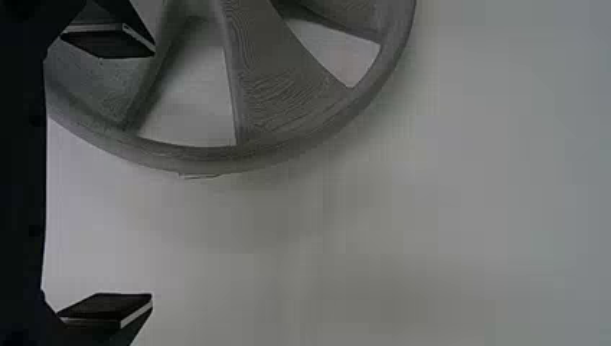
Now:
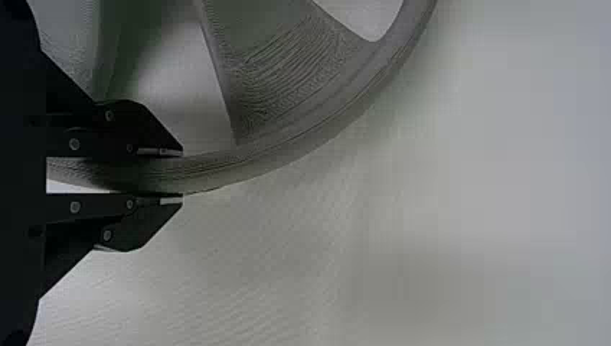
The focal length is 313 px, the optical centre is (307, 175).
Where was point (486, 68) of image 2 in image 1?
[424, 90]
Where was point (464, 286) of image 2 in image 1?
[410, 257]
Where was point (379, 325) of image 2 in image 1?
[345, 288]
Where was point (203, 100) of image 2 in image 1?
[206, 116]
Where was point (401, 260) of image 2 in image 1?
[361, 237]
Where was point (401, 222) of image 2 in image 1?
[360, 208]
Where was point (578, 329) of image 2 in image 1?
[497, 288]
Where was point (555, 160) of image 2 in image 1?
[478, 160]
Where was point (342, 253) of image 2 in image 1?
[315, 232]
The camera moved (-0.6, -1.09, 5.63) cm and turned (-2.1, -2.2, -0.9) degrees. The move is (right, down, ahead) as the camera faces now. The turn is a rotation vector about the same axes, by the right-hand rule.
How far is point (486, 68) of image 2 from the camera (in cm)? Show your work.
Same point in image 1: (424, 90)
Lens distortion: small
Without the rotation = (424, 90) rotated by (2.1, 2.2, 0.9) degrees = (441, 78)
Parallax in x = 441 - 486 = -45 px
Pixels from centre = 441 - 307 = 134 px
Depth = (focal length * move right - pixels from centre * move ahead) / parallax = (313 * (-0.6) - 134 * 5.63) / (-45) = (-187.8 - 754.42) / (-45) = -942.22 / (-45) = 20.9 cm
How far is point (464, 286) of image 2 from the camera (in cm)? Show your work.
Same point in image 1: (410, 257)
Lens distortion: small
Without the rotation = (410, 257) rotated by (2.1, 2.2, 0.9) degrees = (421, 248)
Parallax in x = 421 - 464 = -43 px
Pixels from centre = 421 - 307 = 114 px
Depth = (focal length * move right - pixels from centre * move ahead) / parallax = (313 * (-0.6) - 114 * 5.63) / (-43) = (-187.8 - 641.82) / (-43) = -829.62 / (-43) = 19.3 cm
